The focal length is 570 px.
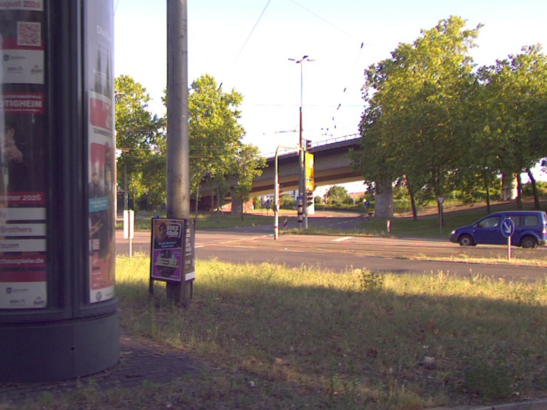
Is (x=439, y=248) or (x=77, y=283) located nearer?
(x=77, y=283)

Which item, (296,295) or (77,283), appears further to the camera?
(296,295)

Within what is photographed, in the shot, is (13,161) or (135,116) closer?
(13,161)

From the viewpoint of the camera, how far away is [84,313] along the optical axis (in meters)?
4.45

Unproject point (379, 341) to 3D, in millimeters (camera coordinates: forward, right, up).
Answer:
(6373, 1109, -1414)

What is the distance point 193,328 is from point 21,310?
2.56m

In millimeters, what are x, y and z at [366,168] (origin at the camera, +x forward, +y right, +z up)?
(68772, 10304, 4000)

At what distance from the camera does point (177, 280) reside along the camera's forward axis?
7.92 m

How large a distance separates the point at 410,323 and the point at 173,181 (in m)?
3.58

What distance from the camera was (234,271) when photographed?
36.6ft

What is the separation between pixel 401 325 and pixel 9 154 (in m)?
4.97

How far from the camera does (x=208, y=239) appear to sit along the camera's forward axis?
2947cm

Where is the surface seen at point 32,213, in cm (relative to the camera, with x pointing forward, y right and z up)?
(419, -187, -6)

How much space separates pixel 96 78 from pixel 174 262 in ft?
11.9

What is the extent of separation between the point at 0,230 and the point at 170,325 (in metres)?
2.65

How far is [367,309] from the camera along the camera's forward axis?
26.7 ft

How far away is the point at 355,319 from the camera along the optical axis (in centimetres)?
749

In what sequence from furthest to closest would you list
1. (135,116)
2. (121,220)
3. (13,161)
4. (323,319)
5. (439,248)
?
(135,116), (439,248), (121,220), (323,319), (13,161)

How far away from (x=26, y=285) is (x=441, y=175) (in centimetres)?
4826

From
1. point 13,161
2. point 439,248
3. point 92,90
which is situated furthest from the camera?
point 439,248

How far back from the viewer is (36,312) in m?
4.11

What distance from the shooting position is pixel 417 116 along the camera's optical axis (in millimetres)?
49996

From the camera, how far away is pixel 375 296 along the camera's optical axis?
9319 mm
